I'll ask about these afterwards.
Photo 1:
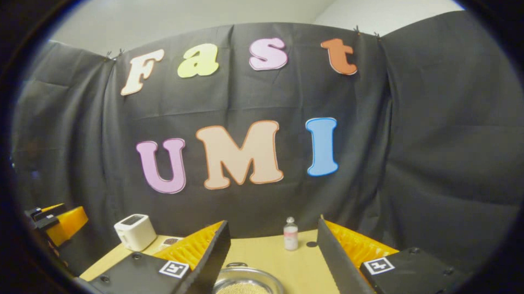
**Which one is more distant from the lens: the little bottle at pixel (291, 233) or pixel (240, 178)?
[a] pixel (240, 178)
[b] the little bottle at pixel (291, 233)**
[a]

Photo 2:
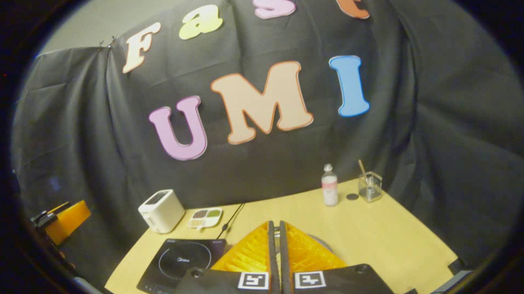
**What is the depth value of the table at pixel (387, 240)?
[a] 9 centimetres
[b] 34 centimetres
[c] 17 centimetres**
[b]

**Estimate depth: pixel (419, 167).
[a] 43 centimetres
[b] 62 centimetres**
[b]

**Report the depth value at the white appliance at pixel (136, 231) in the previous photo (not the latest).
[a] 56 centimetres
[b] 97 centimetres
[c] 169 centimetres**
[a]

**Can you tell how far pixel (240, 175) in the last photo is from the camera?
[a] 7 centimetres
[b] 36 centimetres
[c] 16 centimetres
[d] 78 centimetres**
[d]

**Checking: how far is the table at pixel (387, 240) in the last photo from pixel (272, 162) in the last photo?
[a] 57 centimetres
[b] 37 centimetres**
[a]

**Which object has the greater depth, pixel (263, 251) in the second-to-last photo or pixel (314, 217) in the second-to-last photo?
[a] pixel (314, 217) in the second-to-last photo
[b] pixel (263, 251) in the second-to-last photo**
[a]

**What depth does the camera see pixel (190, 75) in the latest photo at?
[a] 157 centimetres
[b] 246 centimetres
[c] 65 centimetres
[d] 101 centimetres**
[c]

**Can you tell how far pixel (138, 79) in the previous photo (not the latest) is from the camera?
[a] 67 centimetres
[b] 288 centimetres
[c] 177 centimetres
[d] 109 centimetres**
[a]

